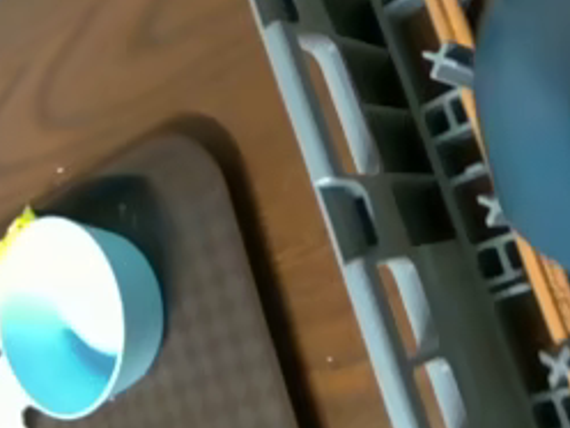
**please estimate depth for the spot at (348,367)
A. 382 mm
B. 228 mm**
A

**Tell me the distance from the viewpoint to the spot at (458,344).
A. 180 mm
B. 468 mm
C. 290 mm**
C

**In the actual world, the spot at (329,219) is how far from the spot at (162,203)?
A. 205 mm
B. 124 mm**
A

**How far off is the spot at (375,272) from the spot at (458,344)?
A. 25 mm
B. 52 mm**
B

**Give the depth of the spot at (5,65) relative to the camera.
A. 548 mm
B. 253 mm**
A

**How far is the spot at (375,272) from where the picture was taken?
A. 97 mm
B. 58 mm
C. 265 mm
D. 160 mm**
C

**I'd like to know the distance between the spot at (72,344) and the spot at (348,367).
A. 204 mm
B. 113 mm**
A

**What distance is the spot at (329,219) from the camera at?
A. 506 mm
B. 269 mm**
B

